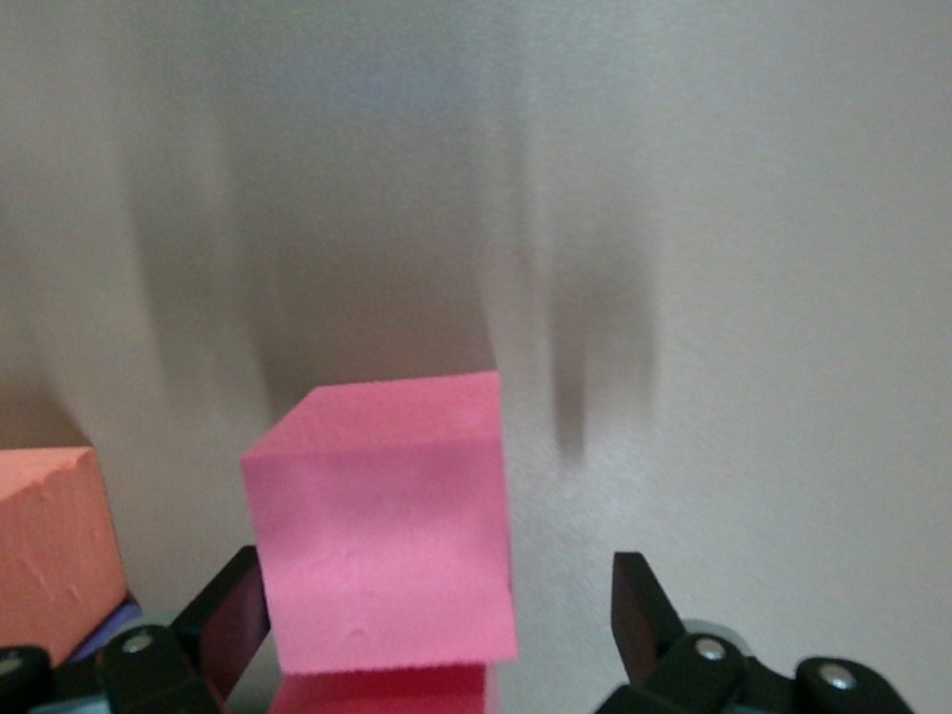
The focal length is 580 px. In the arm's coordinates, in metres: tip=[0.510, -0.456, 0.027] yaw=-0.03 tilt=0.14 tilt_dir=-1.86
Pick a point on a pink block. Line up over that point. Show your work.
Pink block: pixel (375, 487)
Where the gripper would land: (444, 581)
Offset right in the image ≈ -0.010 m
Offset up in the image ≈ 0.045 m
Image right, in the arm's axes = (cos(yaw), sin(yaw)) = (cos(-0.03), sin(-0.03)) = (1.000, -0.030)
Image up, in the arm's axes = (-sin(yaw), cos(yaw)) = (0.030, 1.000)
Move = offset right × image right + offset up × image up = -0.010 × (1.000, -0.030) + 0.045 × (0.030, 1.000) = (-0.009, 0.045) m
New position = tip + move = (0.510, -0.456) + (-0.009, 0.045) = (0.501, -0.411) m
Distance to move = √((-0.009)² + 0.045²) = 0.046 m
Already lined up (within 0.02 m)? 0.046 ≥ 0.02, so no
